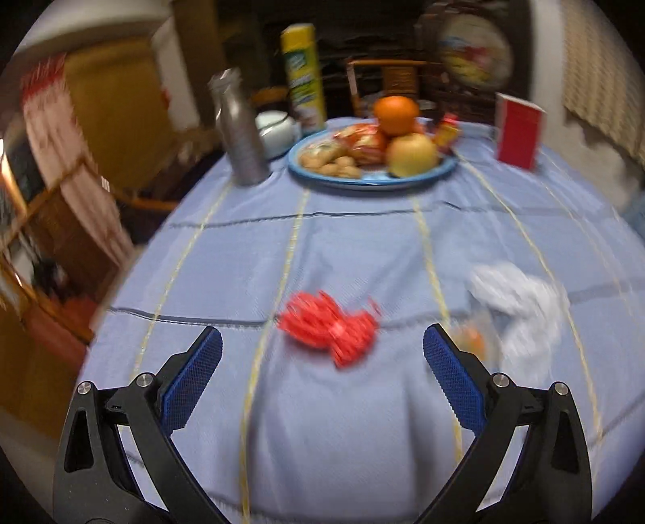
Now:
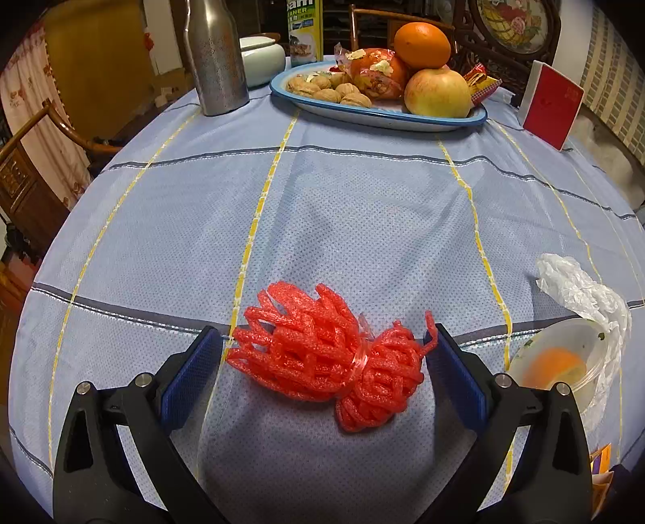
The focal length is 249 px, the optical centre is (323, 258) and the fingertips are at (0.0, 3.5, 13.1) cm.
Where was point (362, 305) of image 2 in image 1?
[348, 307]
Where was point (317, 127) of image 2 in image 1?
[323, 196]
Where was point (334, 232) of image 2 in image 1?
[334, 269]
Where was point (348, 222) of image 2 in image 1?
[343, 263]
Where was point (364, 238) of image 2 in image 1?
[352, 272]
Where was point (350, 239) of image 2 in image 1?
[343, 273]
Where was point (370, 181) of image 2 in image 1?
[359, 234]
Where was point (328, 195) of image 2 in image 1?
[332, 246]
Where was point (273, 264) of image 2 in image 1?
[298, 288]
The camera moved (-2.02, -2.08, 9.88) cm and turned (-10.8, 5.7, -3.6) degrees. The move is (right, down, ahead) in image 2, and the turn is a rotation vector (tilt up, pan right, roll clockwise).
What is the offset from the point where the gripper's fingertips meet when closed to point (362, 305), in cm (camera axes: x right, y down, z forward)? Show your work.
Same point in image 1: (348, 307)
Lens distortion: small
Corrected for the turn = (348, 307) rotated by (10.8, -5.7, 3.6) degrees = (321, 260)
Shift in y = 260 - 305 = -45 px
Pixels from centre = 260 - 258 = 2 px
Depth = (focal length * move down - pixels from centre * move ahead) / shift = (249 * (-2.08) - 2 * 9.88) / (-45) = (-517.92 - 19.76) / (-45) = -537.68 / (-45) = 11.9 cm
Right of the camera = (x - centre x) * depth / focal length = (362 - 323) * 11.9 / 249 = 1.9 cm
Down from the camera = (y - centre y) * depth / focal length = (305 - 258) * 11.9 / 249 = 2.2 cm
From the fingertips = (right, down, depth) - fingertips = (1.9, 2.2, 11.9) - (0.0, 3.5, 13.1) = (1.9, -1.3, -1.2) cm
Would closing now pinch that exact spot? maybe
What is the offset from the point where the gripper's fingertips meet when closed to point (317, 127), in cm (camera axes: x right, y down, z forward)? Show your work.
Same point in image 1: (323, 196)
Lens distortion: too large to triangulate
Depth by eye: about 23.0 cm
Right of the camera: about -0.6 cm
Down from the camera: about -13.3 cm
From the fingertips = (right, down, depth) - fingertips = (-0.6, -13.3, 23.0) - (0.0, 3.5, 13.1) = (-0.6, -16.8, 9.9) cm
Would closing now pinch that exact spot? no
